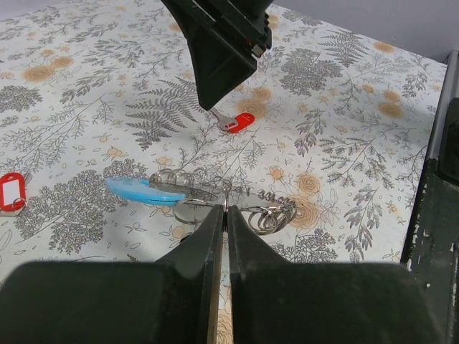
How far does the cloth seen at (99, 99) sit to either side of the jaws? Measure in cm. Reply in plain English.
The arm's lateral step to align the jaws with the cloth is 17.5 cm to the left.
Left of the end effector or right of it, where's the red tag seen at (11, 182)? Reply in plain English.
Aligning the TCP with the red tag seen at (11, 182) requires a shift to the left.
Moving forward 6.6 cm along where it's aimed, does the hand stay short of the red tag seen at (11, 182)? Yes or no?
Yes.
